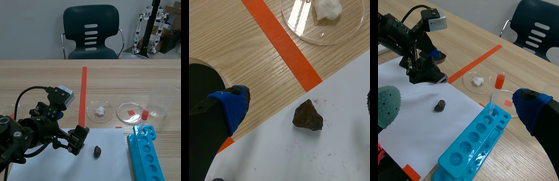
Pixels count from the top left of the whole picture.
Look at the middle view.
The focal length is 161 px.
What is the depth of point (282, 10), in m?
0.17
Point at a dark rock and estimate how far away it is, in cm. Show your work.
Location: (308, 116)
Edges: (295, 111), (322, 117)
Apparent size = √((322 − 295)² + (117 − 111)²) = 28 px
Real size ≈ 2.4 cm
Distance from the camera = focal length × real size / apparent size = 161 × 2.4 / 28 = 13.8 cm
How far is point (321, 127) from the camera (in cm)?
13.4
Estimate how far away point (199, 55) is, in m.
0.16
